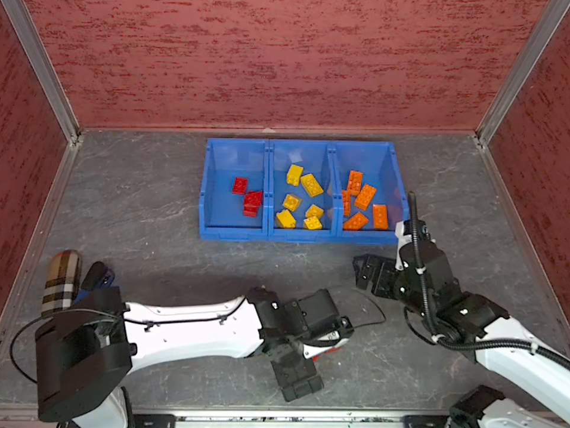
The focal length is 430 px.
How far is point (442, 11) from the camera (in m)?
0.974
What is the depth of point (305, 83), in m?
1.130
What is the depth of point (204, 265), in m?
0.978
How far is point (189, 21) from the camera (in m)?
0.997
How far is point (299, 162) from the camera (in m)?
1.138
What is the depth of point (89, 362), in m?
0.431
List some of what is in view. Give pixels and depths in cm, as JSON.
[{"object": "yellow lego", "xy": [286, 221], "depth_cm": 101.2}, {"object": "yellow long lego", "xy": [311, 185], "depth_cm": 109.9}, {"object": "orange lego left slanted", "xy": [358, 221], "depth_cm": 104.1}, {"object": "orange lego", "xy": [355, 181], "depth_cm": 110.6}, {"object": "yellow lego right pair", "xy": [290, 202], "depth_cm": 106.9}, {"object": "yellow lego", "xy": [294, 172], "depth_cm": 112.1}]
